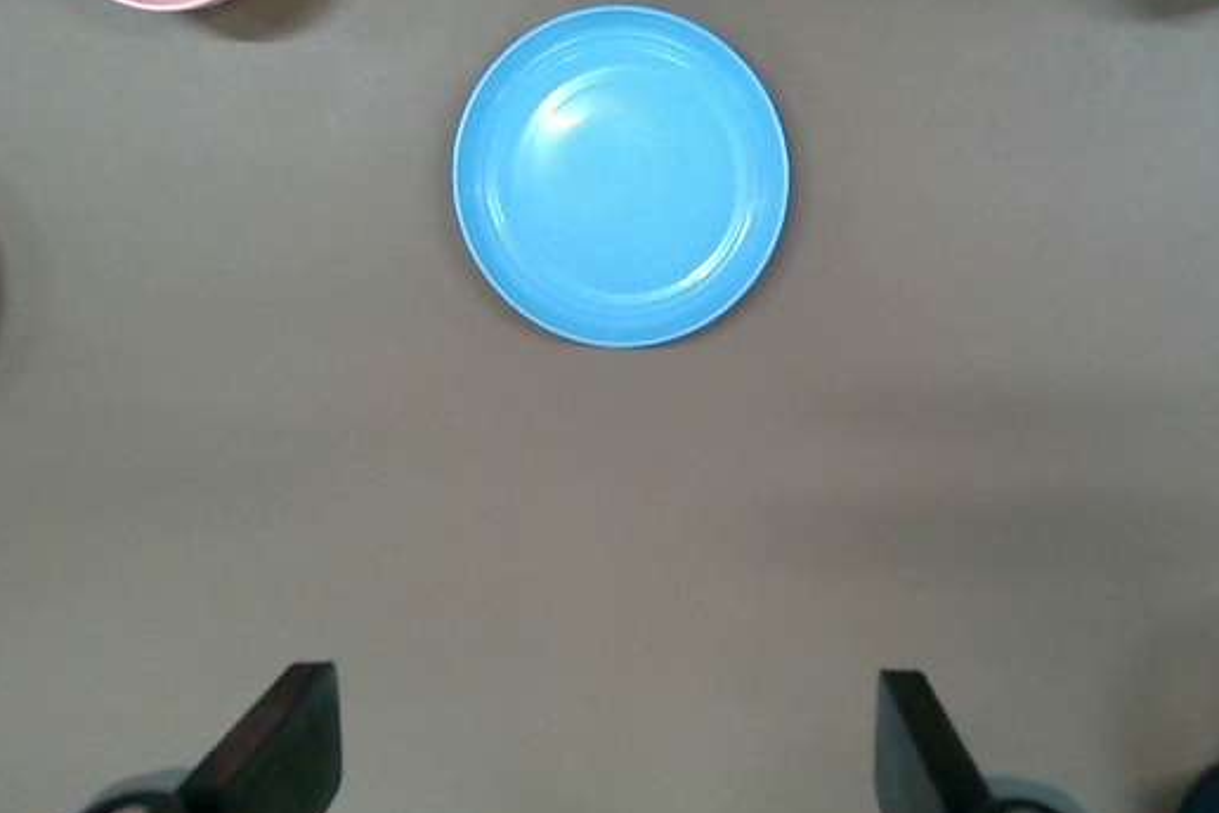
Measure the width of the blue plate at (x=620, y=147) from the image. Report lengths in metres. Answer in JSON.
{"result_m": 0.201}
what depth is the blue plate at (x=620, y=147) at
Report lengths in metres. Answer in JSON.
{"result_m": 0.559}
